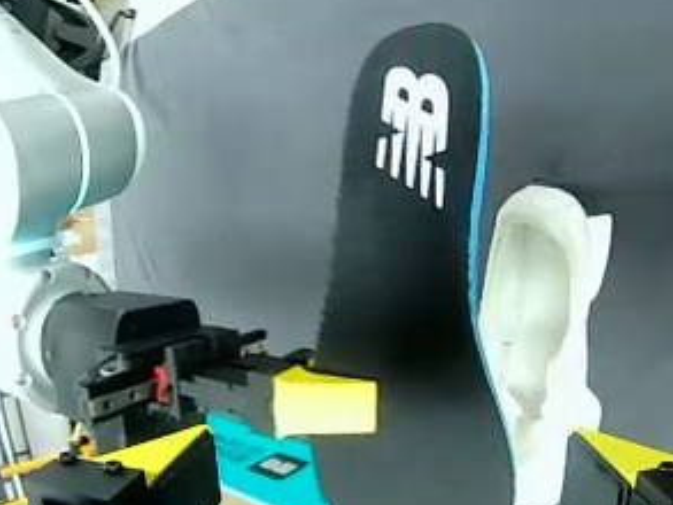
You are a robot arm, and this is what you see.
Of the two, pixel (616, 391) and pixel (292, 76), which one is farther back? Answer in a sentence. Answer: In terms of distance to the camera, between pixel (616, 391) and pixel (292, 76) the larger belongs to pixel (292, 76).
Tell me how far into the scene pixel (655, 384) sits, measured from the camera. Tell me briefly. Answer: Along the camera's viewing axis, pixel (655, 384) is 338 millimeters out.
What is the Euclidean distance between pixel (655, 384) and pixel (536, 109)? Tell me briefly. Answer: The 3D distance between pixel (655, 384) and pixel (536, 109) comes to 267 millimeters.
